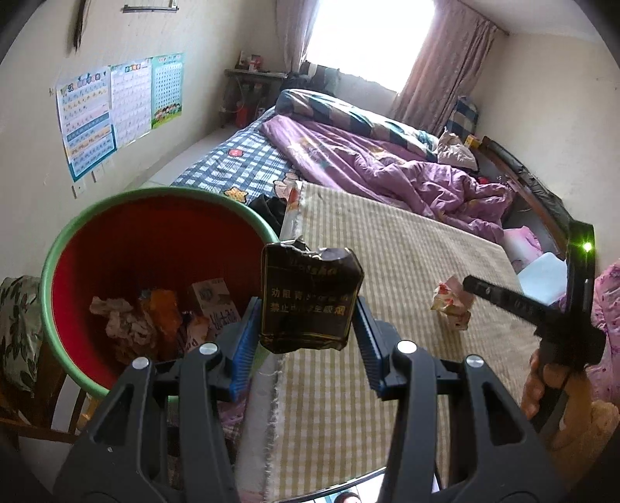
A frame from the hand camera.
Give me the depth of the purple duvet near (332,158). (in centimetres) Around 120.0 centimetres.
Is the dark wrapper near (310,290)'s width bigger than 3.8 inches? No.
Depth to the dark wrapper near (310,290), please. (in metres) Around 0.109 metres.
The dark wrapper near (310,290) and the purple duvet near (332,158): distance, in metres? Around 1.196 metres.
